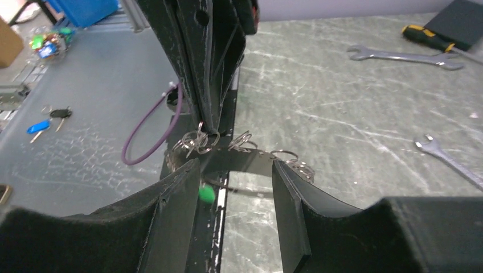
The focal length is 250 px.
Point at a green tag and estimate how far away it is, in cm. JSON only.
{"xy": [207, 194], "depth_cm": 40.3}
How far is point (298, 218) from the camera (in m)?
0.074
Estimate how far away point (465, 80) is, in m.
0.483
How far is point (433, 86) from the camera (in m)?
0.482
